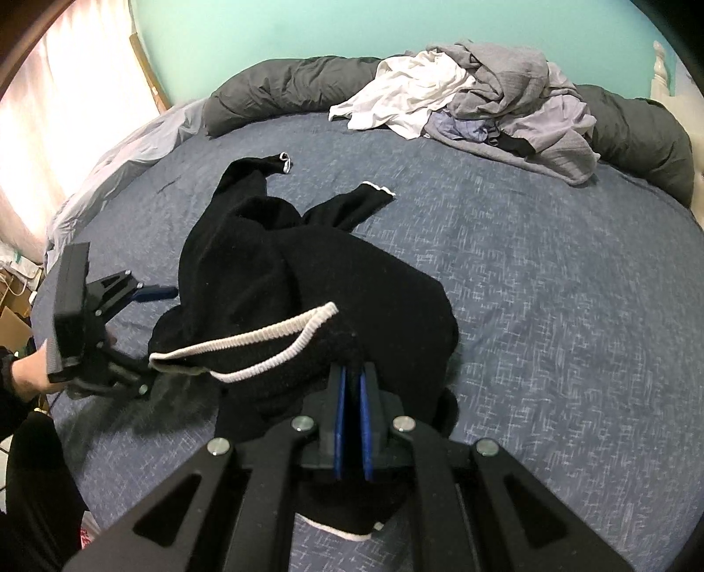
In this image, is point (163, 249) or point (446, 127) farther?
point (446, 127)

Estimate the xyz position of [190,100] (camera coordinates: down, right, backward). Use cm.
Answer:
(-125.7, -99.9, -109.0)

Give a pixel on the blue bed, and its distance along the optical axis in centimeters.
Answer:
(549,308), 23.8 centimeters

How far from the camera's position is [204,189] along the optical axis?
20.73 inches

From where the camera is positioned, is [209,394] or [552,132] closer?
[209,394]

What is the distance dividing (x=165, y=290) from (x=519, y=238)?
444 millimetres

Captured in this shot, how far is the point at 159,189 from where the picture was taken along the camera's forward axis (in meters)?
0.625

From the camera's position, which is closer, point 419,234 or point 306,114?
point 419,234

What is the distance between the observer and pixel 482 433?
188 mm

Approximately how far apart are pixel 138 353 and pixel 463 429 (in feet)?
1.339

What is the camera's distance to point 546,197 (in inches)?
13.75

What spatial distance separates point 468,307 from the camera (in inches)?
10.19

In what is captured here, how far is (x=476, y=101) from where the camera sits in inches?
16.03

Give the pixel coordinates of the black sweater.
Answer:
(281,281)

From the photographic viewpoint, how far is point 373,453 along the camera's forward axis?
6.5cm

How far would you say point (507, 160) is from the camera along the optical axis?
1.357ft

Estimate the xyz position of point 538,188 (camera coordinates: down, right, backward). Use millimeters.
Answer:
(-204, 331, -365)

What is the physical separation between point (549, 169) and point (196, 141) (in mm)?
1258

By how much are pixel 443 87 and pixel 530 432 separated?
0.681 metres
